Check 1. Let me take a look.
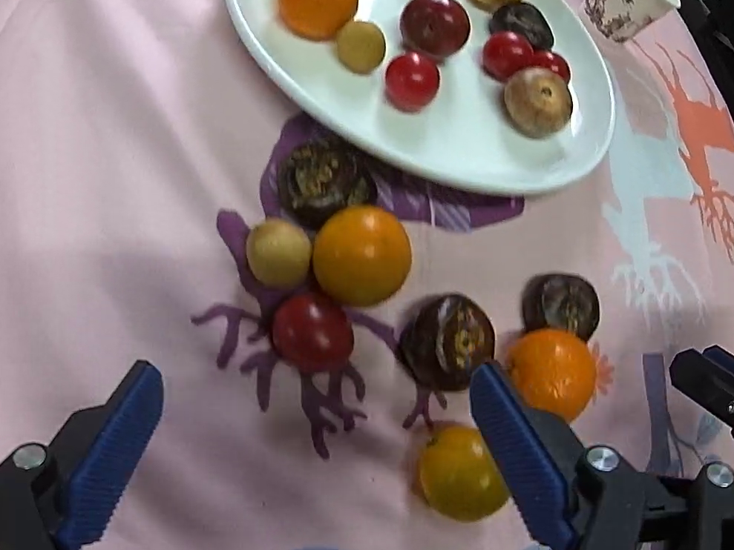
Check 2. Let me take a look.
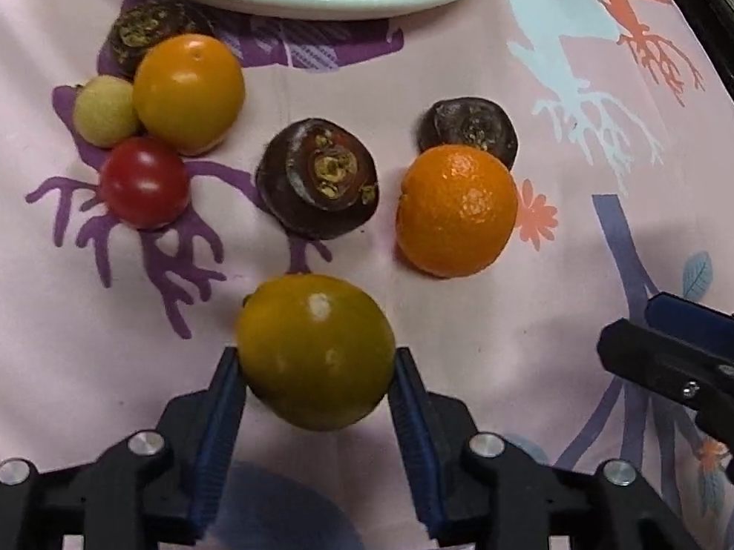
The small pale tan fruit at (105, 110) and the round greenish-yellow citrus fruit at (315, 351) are 11 centimeters apart.
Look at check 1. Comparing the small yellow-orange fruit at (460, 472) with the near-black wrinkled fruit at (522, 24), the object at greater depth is the near-black wrinkled fruit.
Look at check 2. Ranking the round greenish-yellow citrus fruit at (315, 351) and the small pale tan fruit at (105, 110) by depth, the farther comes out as the small pale tan fruit.
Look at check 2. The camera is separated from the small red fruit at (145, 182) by 14 centimeters.
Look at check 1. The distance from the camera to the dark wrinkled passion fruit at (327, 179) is 19 centimeters.
